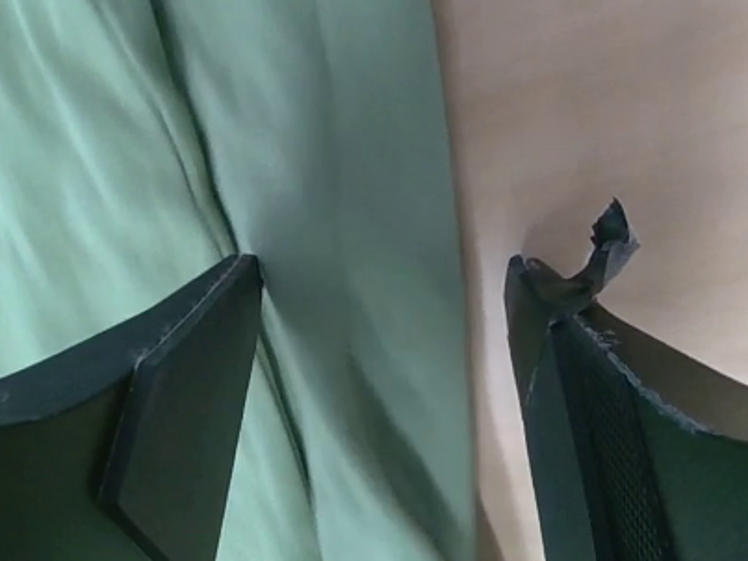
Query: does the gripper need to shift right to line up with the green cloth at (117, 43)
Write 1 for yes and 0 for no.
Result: 0
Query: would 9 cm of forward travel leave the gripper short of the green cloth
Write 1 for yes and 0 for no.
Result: 0
